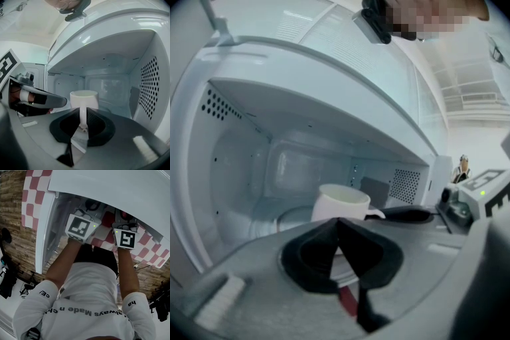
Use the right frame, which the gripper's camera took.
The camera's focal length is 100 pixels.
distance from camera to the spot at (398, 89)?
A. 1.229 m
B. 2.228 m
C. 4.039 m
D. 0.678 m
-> D. 0.678 m
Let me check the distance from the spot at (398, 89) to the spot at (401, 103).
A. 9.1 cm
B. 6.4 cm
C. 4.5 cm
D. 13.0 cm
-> D. 13.0 cm
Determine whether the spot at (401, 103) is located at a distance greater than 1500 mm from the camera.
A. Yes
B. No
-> B. No
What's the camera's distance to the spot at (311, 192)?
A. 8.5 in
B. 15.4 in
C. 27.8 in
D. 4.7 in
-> B. 15.4 in
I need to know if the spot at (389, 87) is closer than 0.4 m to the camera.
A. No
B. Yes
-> A. No
